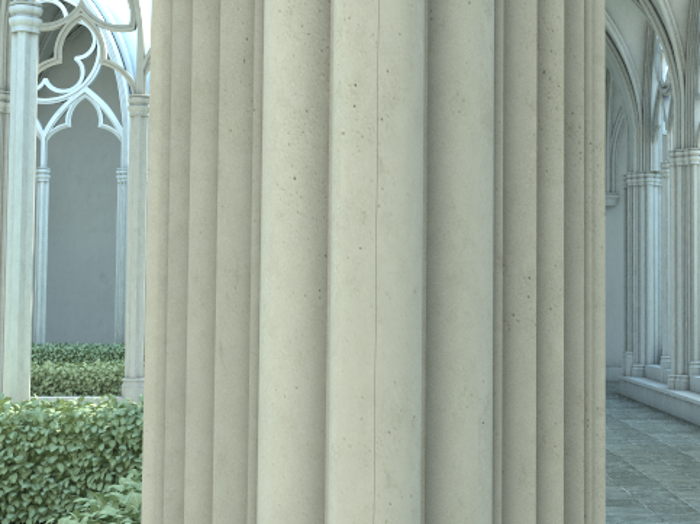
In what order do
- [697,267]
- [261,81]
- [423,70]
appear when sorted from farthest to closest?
[697,267], [261,81], [423,70]

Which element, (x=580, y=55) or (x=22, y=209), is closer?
(x=580, y=55)

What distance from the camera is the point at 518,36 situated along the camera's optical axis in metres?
1.89

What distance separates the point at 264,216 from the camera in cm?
183

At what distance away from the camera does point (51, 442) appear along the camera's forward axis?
946cm

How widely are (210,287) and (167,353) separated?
127 millimetres

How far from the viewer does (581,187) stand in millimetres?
1947

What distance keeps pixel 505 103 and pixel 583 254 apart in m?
0.26

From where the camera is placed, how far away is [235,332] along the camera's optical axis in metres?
1.89

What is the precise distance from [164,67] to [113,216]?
26.4 m

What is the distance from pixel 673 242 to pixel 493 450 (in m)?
18.3

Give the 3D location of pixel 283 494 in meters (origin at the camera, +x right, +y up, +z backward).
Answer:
(-0.09, -0.32, -1.78)

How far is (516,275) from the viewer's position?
187 cm

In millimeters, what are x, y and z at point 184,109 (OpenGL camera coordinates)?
(-247, 231, -1971)

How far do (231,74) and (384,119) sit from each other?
0.31m

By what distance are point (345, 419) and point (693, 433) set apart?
15360 mm

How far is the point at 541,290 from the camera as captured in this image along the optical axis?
1901 mm

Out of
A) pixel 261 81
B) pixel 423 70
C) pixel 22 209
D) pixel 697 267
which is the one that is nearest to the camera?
pixel 423 70

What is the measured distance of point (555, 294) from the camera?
6.24ft

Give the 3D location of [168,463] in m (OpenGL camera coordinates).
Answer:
(-0.27, -0.30, -1.96)

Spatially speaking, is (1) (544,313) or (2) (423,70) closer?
(2) (423,70)

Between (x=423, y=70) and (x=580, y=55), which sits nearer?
(x=423, y=70)

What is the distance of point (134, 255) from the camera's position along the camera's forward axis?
1510 cm
